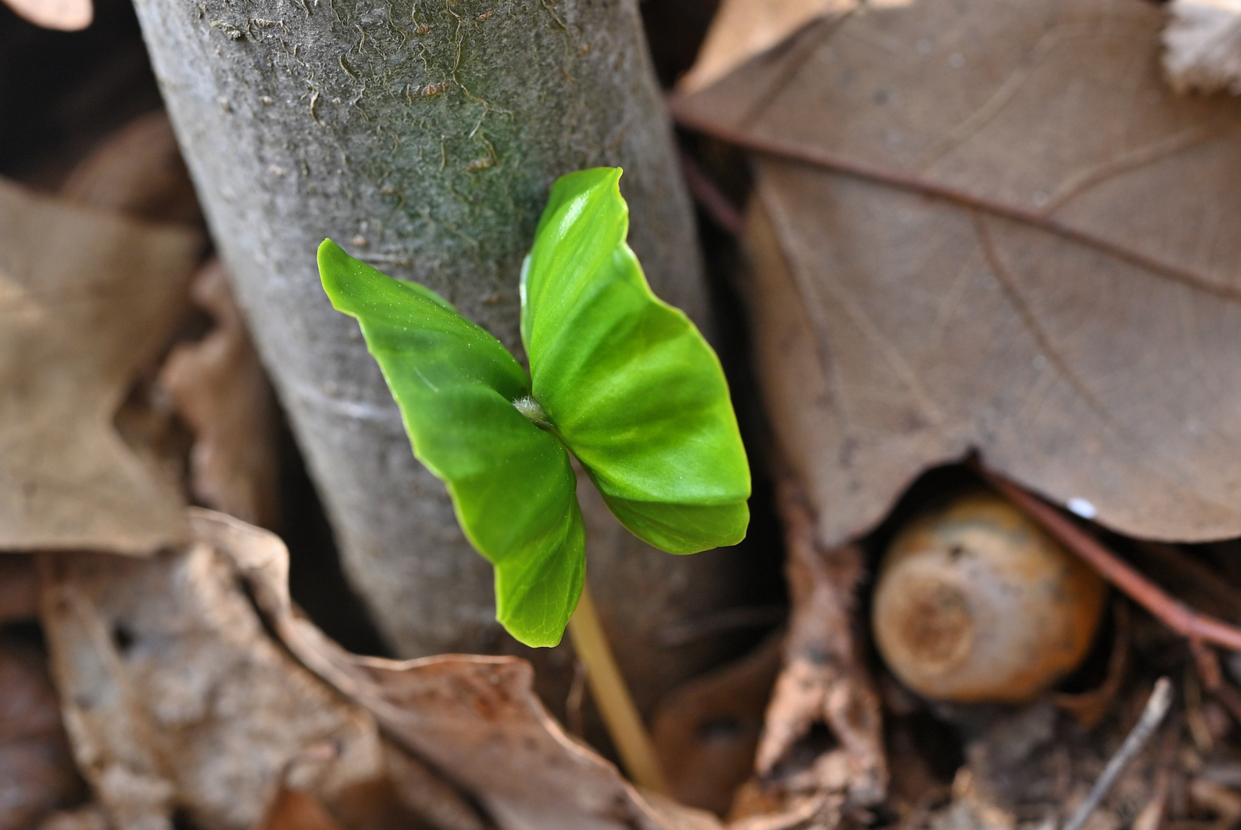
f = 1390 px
Q1. what is distance of the acorn shell to the camera
Answer in m. Answer in JSON.
A1. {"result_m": 0.140}

Q2. Tell me the distance between the camera and the curled dry leaf near (823, 668). Answer in m. Answer in JSON.
A2. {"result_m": 0.149}

Q3. How far into the scene is point (48, 709), counting from the camera (m)? Answer in JSON.
A3. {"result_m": 0.158}

Q4. how about point (1018, 648), is it farther than 0.3m from the camera
Answer in JSON.
A4. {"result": false}

